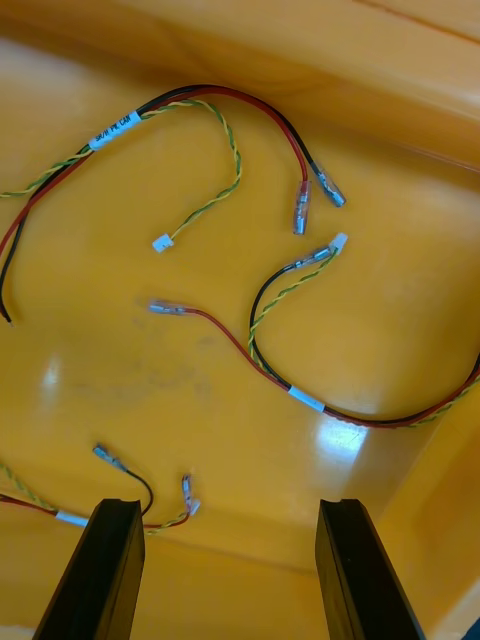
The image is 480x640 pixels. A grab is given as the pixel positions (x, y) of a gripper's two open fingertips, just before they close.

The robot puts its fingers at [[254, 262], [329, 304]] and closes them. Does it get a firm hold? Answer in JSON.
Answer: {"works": true}

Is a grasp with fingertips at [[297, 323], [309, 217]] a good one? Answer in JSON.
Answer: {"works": false, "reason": "slips"}

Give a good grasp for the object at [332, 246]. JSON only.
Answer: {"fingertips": [[260, 269], [309, 305]]}

